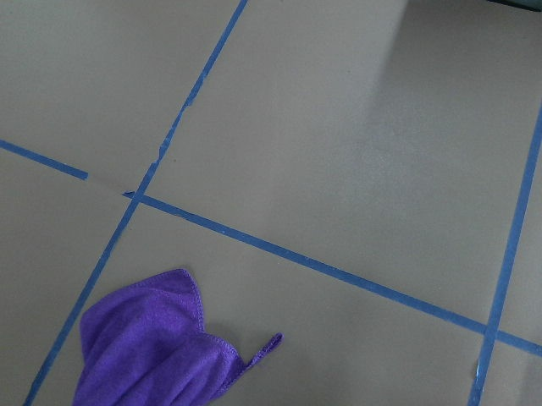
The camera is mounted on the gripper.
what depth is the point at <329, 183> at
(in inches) 17.2
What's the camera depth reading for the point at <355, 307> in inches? 15.5
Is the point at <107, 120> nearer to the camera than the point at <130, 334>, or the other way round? point at <130, 334>
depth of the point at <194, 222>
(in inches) 17.3
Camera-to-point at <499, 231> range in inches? 15.9
